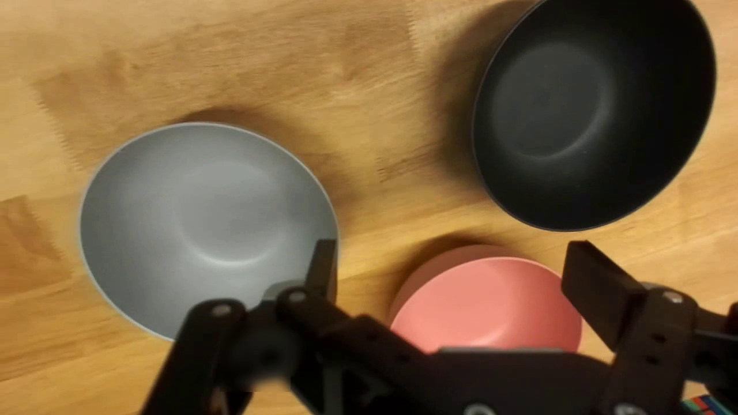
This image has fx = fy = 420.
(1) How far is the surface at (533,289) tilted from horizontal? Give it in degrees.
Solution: 60°.
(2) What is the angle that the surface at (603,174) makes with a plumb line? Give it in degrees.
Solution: 31°.
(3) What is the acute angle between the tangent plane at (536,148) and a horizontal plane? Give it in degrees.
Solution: 3°.
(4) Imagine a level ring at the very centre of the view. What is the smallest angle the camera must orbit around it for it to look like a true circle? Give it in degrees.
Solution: 23°.
